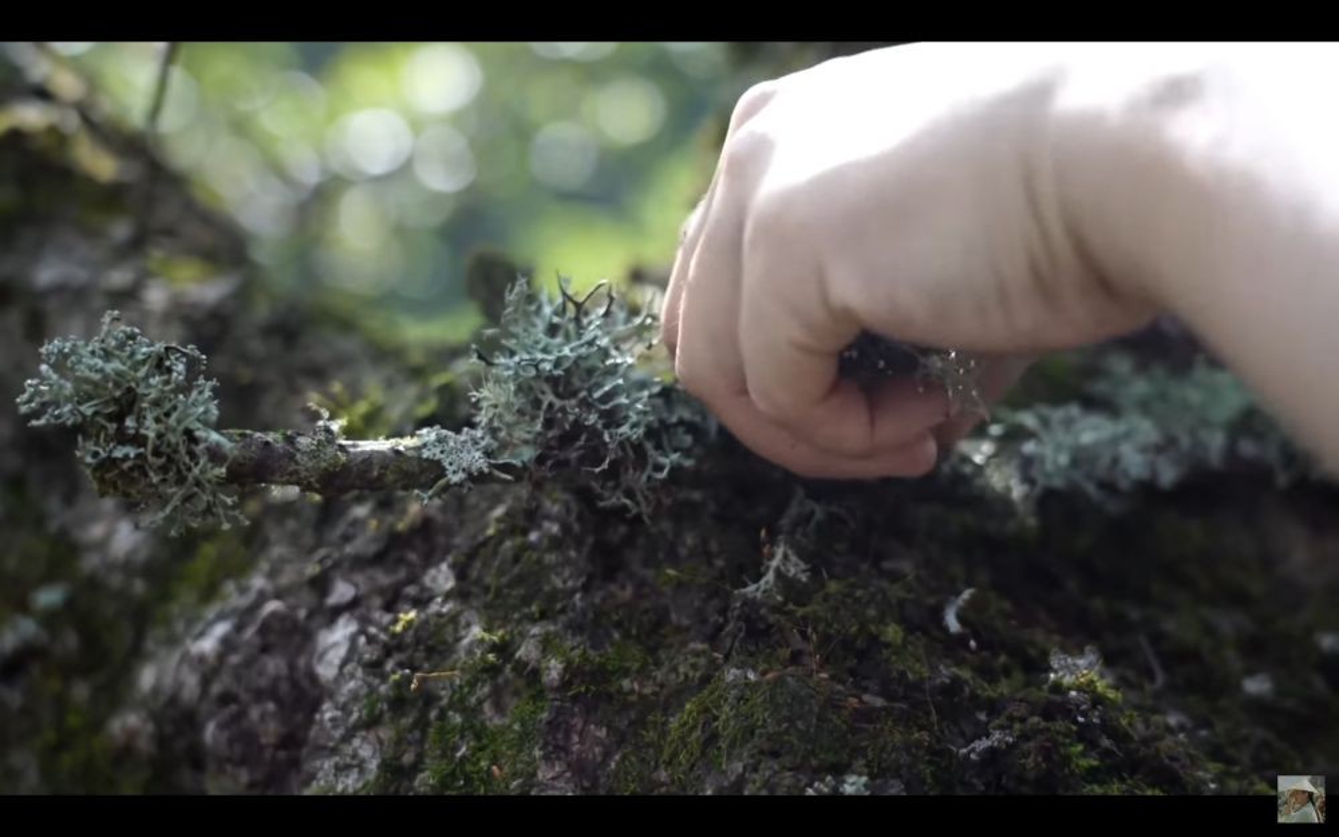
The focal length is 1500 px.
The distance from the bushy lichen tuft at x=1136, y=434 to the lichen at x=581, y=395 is 15 cm.
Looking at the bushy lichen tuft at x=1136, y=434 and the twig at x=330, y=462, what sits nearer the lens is the twig.
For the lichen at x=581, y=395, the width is 5 cm.
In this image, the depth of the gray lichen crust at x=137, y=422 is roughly 28 cm.
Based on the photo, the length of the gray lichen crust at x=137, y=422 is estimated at 5 cm.
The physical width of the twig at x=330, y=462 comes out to 1 cm.
